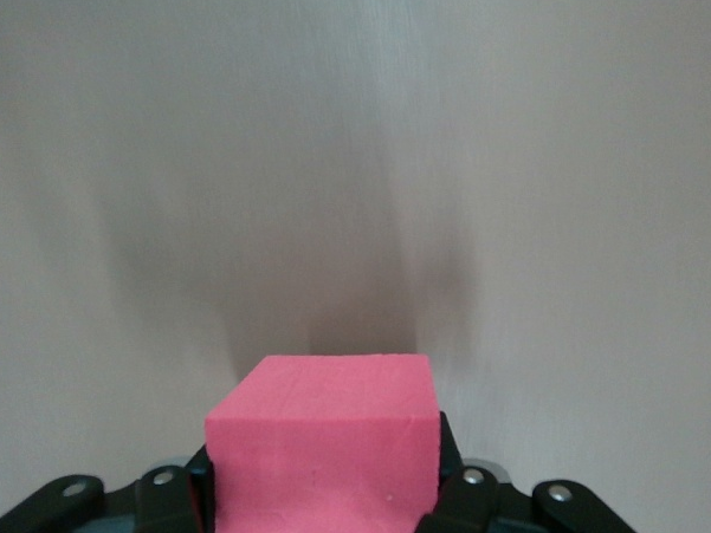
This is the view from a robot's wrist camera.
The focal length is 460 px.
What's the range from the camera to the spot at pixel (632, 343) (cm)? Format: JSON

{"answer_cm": 18}

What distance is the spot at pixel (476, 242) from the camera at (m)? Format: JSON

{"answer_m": 0.18}

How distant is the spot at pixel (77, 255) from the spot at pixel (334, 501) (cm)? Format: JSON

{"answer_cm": 15}

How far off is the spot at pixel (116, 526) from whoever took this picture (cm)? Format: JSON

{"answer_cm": 10}

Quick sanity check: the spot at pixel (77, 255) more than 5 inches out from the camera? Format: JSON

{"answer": true}

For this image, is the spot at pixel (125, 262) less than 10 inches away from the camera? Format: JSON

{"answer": true}

